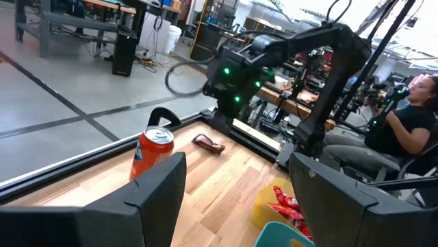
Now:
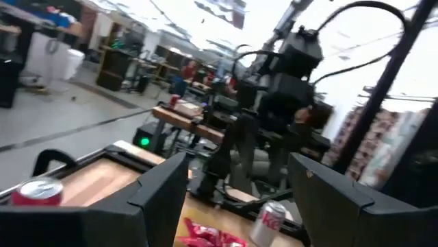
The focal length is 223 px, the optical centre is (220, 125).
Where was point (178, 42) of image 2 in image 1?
[269, 14]
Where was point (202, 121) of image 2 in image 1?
[291, 96]
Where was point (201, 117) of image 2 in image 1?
[290, 92]
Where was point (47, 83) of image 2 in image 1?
[153, 56]
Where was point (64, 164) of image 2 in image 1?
[170, 122]
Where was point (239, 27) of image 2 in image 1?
out of view
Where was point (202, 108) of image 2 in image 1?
[291, 82]
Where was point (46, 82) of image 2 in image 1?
[152, 55]
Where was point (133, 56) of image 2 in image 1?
[224, 30]
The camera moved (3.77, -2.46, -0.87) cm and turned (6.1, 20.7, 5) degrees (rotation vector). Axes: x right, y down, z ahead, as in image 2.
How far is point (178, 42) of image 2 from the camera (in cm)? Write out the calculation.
Match in image 1: (269, 14)
Lens distortion: small
With the camera's turn undone = (269, 14) rotated by (-6.1, -20.7, -5) degrees = (179, 43)
Disparity in x = 179 - 178 = 1 px, too small to triangulate
Depth by eye ≈ 529.1 cm
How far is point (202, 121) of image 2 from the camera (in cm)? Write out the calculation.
Match in image 1: (291, 96)
Lens distortion: small
With the camera's turn undone = (291, 96) rotated by (-6.1, -20.7, -5) degrees = (206, 119)
Disparity in x = 206 - 202 = 4 px, too small to triangulate
Depth by eye ≈ 191.3 cm
